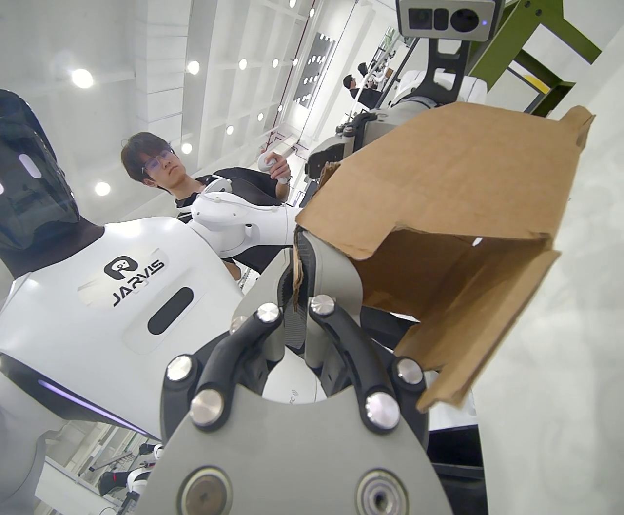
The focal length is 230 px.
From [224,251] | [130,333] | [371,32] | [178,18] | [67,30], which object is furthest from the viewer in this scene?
[371,32]

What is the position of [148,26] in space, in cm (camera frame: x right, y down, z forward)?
(-219.5, -313.9, 308.3)

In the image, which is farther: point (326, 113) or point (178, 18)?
point (326, 113)

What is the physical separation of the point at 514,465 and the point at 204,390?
1.266 feet

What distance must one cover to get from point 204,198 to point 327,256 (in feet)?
1.521

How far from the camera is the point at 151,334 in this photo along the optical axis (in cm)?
26.8

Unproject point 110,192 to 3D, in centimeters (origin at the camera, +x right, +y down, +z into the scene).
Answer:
(-313.1, -86.8, 370.0)

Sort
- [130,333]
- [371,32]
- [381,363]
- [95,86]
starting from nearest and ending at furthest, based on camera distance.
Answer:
[381,363]
[130,333]
[95,86]
[371,32]

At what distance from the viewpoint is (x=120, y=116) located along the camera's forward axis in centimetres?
342.6

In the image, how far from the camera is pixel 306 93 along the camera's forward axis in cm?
588.8

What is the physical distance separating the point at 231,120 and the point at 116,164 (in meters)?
2.523

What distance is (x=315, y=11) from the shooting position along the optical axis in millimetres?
5264

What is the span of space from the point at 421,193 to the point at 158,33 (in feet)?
16.283

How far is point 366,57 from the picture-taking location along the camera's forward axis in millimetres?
5197

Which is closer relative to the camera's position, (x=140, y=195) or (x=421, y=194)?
(x=421, y=194)

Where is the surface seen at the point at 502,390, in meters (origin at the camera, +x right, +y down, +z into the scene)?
(0.273, 0.198, 0.291)

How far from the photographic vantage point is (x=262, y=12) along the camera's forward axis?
4.359 metres

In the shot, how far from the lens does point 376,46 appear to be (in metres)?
5.042

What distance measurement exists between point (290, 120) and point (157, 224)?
21.849 ft

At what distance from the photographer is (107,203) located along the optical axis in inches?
146.57

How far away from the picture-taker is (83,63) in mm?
2698

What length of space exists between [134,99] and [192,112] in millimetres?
989

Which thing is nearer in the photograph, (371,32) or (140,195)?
(140,195)
